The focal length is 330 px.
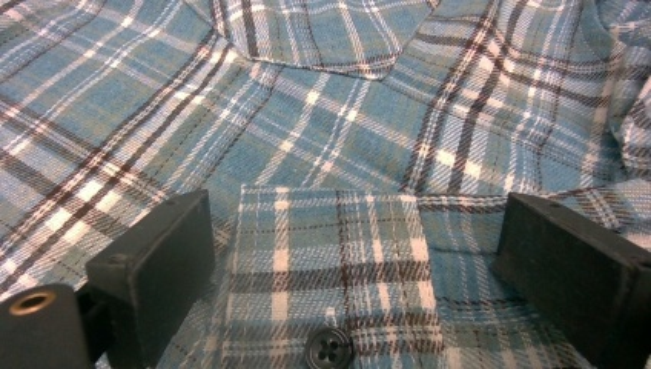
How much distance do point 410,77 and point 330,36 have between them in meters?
0.028

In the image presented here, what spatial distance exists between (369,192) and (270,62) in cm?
4.9

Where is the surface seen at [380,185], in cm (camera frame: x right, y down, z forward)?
(1.3, 0.0, 8.1)

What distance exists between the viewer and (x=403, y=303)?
0.066 meters

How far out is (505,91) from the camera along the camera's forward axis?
9.4cm

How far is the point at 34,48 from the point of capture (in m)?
0.104

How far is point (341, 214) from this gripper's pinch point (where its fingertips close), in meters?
0.039

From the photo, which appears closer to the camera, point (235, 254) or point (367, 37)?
point (235, 254)

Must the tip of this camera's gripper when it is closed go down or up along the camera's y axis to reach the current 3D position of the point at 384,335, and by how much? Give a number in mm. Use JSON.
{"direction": "down", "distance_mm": 22}

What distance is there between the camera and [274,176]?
3.27 inches

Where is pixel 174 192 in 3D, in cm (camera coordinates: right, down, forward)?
(-3.7, 0.2, 8.2)

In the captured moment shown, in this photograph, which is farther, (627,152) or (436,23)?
(436,23)

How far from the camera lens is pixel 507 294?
0.066 m

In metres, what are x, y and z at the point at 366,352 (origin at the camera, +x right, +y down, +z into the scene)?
(0.008, 0.031, 0.062)

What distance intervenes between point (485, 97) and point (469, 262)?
1.87 inches

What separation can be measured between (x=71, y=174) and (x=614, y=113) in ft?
0.464

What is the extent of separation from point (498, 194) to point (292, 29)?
0.075 meters

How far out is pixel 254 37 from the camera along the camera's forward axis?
0.100m

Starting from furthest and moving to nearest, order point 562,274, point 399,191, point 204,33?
1. point 204,33
2. point 399,191
3. point 562,274

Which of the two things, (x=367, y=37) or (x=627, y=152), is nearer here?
(x=627, y=152)

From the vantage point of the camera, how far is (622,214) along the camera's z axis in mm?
74

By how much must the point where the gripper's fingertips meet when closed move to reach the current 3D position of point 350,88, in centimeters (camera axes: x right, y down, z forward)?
(-0.2, -3.3, -1.9)

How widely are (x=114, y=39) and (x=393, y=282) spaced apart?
0.361ft

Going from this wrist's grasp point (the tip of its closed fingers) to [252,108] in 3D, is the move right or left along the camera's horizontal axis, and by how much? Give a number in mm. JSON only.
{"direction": "left", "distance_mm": 29}

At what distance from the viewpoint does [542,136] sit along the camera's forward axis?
0.087 meters

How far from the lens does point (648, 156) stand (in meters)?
0.079

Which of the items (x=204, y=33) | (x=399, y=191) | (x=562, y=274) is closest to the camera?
(x=562, y=274)
